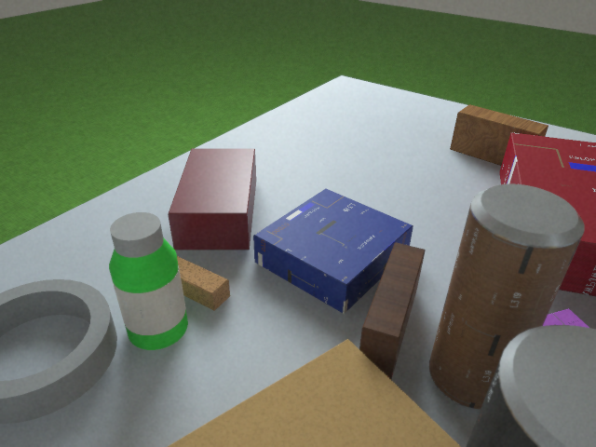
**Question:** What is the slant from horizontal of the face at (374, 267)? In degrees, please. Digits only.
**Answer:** 89

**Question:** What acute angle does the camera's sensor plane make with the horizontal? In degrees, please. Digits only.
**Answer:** 55

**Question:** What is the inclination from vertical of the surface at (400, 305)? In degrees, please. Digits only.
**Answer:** 90

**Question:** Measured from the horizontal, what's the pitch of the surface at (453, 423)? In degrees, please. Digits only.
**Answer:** 0

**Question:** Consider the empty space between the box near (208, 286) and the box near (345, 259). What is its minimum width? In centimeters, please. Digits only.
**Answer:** 4.2

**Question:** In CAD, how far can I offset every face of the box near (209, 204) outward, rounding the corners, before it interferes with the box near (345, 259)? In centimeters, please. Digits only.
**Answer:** 1.5

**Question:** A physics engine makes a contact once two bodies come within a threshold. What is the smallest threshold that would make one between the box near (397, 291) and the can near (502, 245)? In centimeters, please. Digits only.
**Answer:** 2.0

